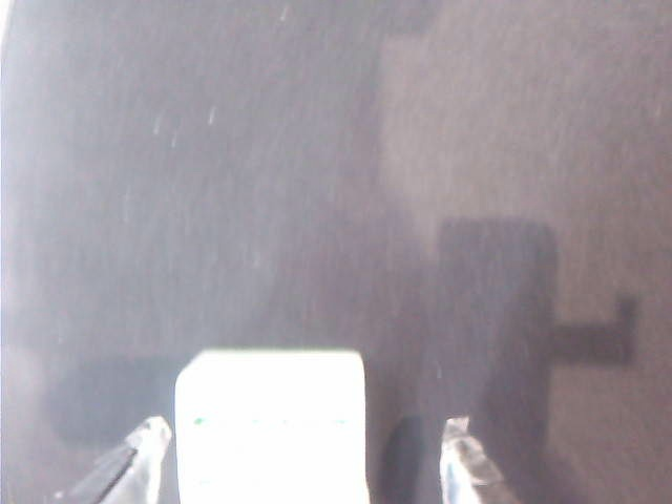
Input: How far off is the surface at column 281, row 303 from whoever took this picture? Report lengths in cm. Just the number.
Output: 13.1
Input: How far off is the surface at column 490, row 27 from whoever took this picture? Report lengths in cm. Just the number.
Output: 11.9
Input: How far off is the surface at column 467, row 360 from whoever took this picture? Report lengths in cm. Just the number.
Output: 13.1
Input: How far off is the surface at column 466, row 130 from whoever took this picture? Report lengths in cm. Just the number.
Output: 12.2
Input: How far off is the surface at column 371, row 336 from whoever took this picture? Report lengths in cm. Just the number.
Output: 13.1
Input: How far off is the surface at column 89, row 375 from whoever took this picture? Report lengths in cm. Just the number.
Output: 13.6
